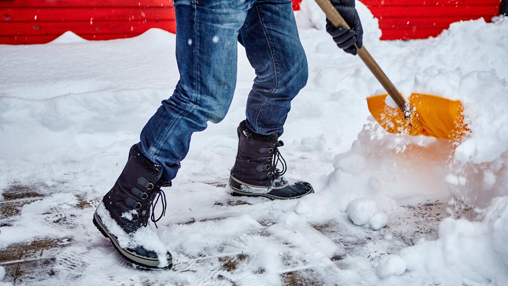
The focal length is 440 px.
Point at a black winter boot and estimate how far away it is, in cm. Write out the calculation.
Location: (135, 213)
Endpoints: (132, 146), (138, 264)
Size in pixels = √((138 - 132)² + (264 - 146)²) = 118 px
True size ≈ 35.9 cm
Depth = focal length · true size / size in pixels = 440 · 35.9 / 118 = 133.9 cm
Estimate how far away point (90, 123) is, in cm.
233.3
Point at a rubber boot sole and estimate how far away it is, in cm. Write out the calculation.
Location: (264, 195)
Endpoints: (231, 193), (313, 192)
Size in pixels = √((313 - 231)² + (193 - 192)²) = 82 px
True size ≈ 32.9 cm
Depth = focal length · true size / size in pixels = 440 · 32.9 / 82 = 176.5 cm
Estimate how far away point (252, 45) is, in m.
1.551
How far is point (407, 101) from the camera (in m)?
1.674
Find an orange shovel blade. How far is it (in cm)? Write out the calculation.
Location: (421, 116)
Endpoints: (369, 110), (463, 120)
Size in pixels = √((463 - 369)² + (120 - 110)²) = 95 px
True size ≈ 34.8 cm
Depth = focal length · true size / size in pixels = 440 · 34.8 / 95 = 161.2 cm
